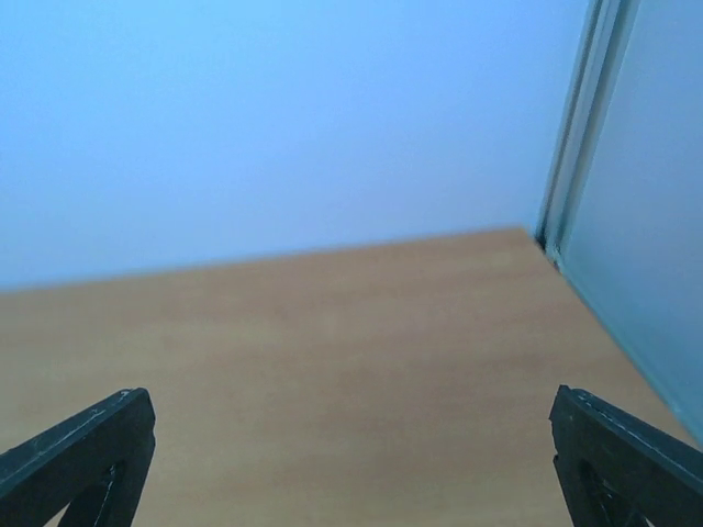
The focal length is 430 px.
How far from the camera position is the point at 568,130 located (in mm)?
465

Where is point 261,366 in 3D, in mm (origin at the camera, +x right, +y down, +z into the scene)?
(-75, 92, 374)

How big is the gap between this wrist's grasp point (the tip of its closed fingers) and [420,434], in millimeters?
244

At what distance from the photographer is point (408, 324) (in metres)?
0.40

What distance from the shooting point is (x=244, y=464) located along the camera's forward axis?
0.996 feet

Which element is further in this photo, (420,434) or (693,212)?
(693,212)

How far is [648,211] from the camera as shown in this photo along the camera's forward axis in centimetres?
38.7

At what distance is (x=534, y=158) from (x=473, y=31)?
0.16 meters

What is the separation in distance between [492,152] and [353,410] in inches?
12.67

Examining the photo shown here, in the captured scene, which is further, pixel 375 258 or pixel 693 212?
pixel 375 258

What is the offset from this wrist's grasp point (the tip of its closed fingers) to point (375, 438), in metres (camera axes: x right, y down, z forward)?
(0.019, 0.096, 0.219)

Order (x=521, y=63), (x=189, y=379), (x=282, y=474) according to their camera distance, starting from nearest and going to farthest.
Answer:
(x=282, y=474) < (x=189, y=379) < (x=521, y=63)

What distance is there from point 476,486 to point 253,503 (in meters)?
0.15

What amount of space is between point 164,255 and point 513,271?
399 millimetres

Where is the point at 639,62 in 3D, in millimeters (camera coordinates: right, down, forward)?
(259, -176, 379)

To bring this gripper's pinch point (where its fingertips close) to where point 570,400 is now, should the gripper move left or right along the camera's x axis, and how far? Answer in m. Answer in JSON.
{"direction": "right", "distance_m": 0.044}

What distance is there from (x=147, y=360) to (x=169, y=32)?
292 millimetres

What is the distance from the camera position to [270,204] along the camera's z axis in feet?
1.61

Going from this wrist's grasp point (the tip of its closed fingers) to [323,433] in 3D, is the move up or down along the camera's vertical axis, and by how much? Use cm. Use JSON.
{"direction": "down", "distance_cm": 9.5}

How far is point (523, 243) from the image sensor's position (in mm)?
490

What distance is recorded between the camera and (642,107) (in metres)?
0.38

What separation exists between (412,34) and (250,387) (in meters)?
0.35

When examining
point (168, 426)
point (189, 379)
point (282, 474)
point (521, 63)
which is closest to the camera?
point (282, 474)

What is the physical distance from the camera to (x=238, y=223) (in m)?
0.50

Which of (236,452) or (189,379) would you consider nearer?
(236,452)

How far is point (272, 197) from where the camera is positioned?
0.49 meters

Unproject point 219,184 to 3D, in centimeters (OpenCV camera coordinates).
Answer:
(-14.0, -8.2, 46.9)
